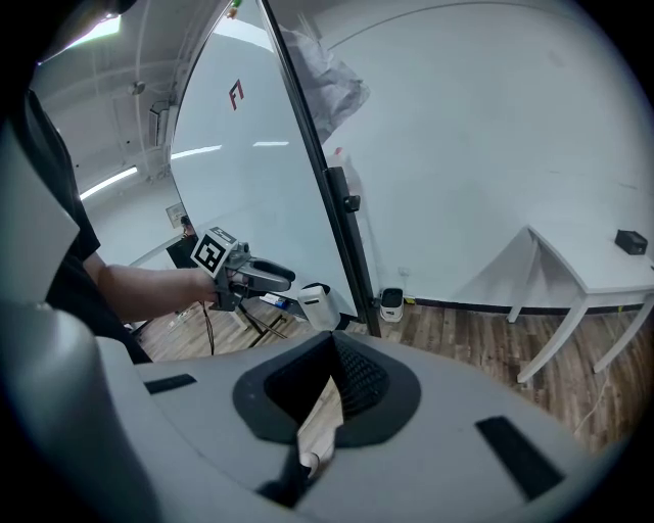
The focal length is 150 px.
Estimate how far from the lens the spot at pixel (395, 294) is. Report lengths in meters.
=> 1.248m, roughly.
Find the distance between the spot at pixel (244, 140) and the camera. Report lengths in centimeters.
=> It's about 25.9cm away.
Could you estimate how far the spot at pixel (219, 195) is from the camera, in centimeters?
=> 43.6cm, roughly.
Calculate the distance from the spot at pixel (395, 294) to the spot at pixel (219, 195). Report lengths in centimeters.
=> The distance is about 135.4cm.
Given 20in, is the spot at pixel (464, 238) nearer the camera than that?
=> no
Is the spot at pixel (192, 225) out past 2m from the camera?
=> no
